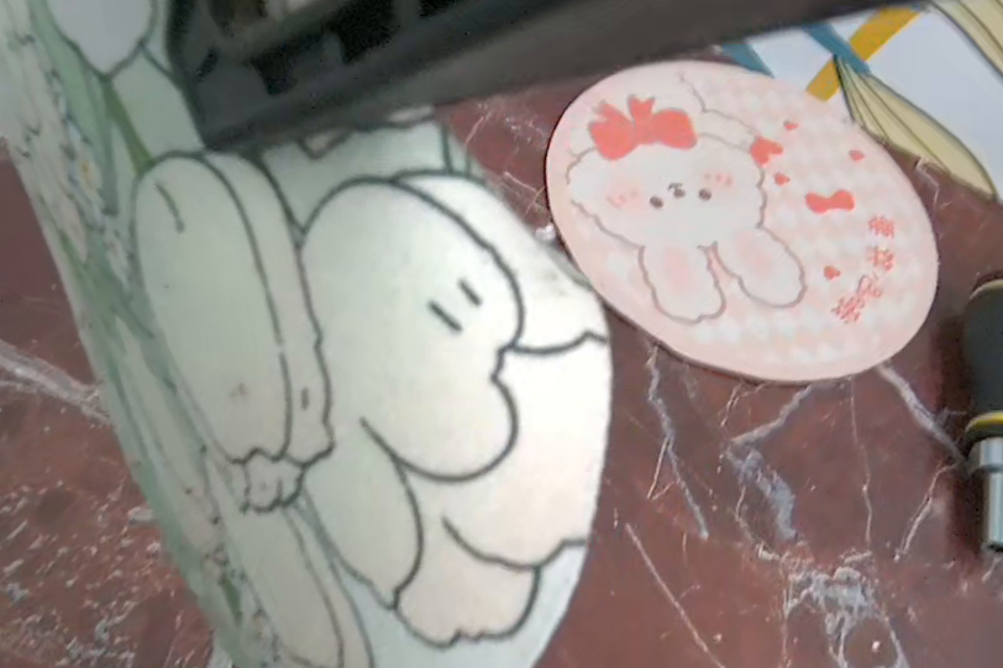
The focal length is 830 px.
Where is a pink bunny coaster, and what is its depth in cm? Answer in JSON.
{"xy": [738, 214], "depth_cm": 37.5}
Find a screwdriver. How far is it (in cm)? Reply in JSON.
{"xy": [1002, 441], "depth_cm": 30.4}
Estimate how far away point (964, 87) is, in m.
0.45
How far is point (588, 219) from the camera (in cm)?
35.9
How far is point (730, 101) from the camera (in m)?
0.42
